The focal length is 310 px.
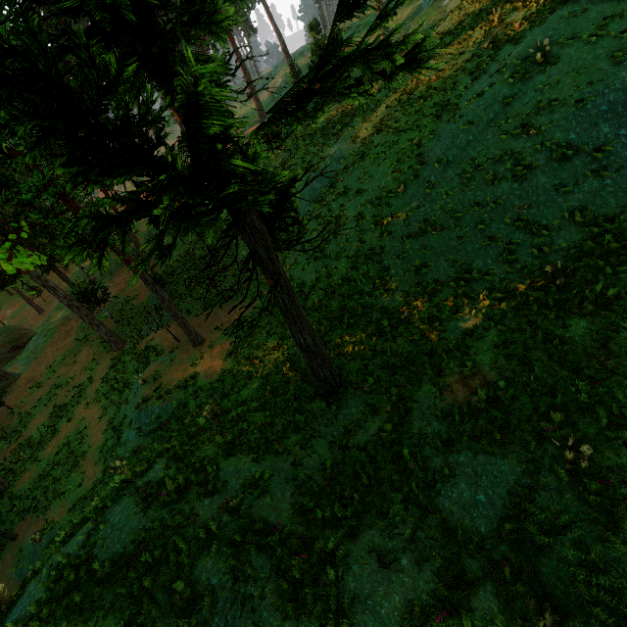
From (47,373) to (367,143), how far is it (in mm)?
33950

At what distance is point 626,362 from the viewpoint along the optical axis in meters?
6.90

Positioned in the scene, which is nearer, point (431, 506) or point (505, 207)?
point (431, 506)

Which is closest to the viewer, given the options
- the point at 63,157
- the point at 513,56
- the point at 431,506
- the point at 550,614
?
the point at 63,157

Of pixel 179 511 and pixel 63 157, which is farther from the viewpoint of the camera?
pixel 179 511

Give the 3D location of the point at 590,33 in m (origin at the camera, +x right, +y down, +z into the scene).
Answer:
(10.07, -10.18, 11.41)

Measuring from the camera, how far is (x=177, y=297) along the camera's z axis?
2770 centimetres

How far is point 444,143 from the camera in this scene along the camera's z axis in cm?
1495

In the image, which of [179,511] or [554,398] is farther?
[179,511]

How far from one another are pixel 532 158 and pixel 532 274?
4793 mm

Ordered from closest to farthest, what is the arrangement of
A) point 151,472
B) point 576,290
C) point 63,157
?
point 63,157
point 576,290
point 151,472

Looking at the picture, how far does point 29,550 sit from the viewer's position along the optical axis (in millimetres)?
16219

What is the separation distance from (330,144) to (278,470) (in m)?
24.1

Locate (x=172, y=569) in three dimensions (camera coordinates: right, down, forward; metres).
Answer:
(-2.90, 5.29, 6.47)

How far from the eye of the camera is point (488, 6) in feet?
66.7

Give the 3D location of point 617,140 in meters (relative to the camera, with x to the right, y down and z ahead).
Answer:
(9.70, -5.52, 10.00)

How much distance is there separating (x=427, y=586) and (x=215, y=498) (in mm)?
5195

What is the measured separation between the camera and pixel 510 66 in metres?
13.4

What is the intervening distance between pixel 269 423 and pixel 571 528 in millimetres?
8478

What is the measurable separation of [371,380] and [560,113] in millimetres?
11646

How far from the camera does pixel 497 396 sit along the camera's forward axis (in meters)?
7.95

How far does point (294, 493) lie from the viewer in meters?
7.94

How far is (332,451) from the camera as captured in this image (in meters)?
9.44
